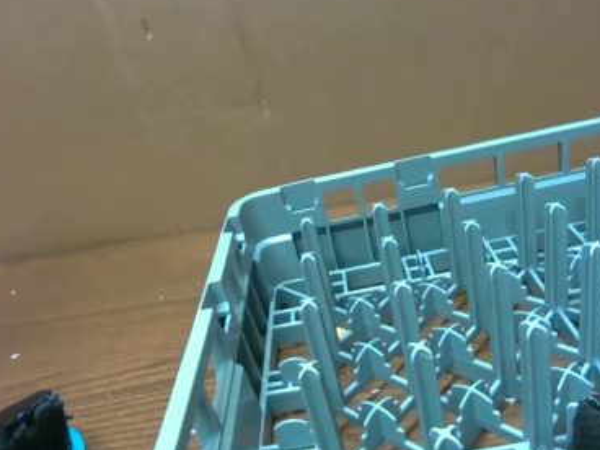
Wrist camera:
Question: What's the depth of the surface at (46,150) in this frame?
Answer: 66 centimetres.

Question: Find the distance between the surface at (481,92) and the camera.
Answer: 56 centimetres.

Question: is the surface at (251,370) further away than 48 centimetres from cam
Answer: No.

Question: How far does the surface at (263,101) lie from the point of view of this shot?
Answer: 59 centimetres.

